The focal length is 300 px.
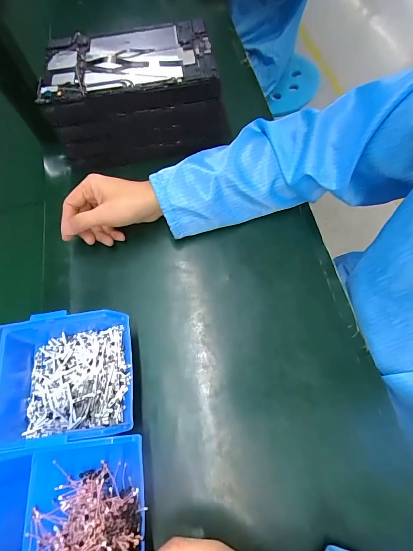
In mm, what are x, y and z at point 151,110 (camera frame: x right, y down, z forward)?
(-77, -227, 417)

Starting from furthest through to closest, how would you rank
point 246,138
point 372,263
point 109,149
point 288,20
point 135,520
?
point 288,20, point 109,149, point 246,138, point 372,263, point 135,520

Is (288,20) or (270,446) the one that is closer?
(270,446)

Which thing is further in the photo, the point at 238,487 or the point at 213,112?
the point at 213,112

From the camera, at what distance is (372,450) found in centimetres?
32.7

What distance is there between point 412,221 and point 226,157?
0.225m

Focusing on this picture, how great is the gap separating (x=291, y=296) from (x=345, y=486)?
0.210 meters

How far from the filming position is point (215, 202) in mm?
393

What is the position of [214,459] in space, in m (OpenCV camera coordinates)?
(0.009, 0.199, 0.325)

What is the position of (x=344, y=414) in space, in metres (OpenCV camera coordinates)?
(0.156, 0.156, 0.340)

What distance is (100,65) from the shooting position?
16.78 inches

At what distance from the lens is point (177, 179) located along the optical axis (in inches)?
15.35

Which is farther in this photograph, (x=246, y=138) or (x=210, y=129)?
(x=210, y=129)

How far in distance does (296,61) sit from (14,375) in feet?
3.310

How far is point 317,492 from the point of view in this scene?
0.309 metres

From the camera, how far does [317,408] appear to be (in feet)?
1.116

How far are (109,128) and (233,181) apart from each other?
8.01 inches

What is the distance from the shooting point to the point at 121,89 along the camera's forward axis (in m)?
0.399

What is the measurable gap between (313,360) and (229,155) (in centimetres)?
27.6

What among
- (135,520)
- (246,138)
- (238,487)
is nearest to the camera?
(135,520)

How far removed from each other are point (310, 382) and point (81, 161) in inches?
18.05

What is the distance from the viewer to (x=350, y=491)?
31.1 centimetres

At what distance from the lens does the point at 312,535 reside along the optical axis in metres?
0.290
